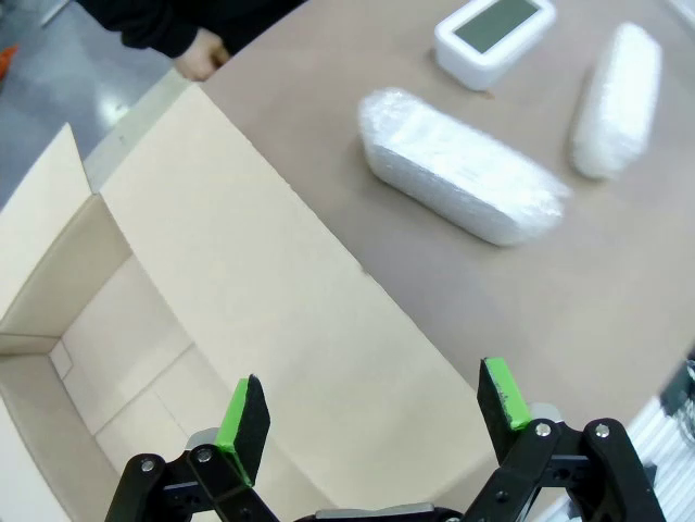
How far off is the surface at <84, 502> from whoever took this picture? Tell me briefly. 28.4 cm or so.
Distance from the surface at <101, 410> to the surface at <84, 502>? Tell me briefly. Best guess: 11.5 cm.
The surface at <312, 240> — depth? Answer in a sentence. It's about 23.9 cm away.
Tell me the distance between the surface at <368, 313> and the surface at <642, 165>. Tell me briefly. approx 34.2 cm
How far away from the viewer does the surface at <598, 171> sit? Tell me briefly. Somewhere near 30.4 cm.
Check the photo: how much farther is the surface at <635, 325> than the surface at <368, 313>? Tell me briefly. Looks like 7.9 cm.
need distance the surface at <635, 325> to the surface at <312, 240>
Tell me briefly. Around 32.2 cm.
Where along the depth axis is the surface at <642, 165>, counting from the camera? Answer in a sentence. That's 32.4 cm.
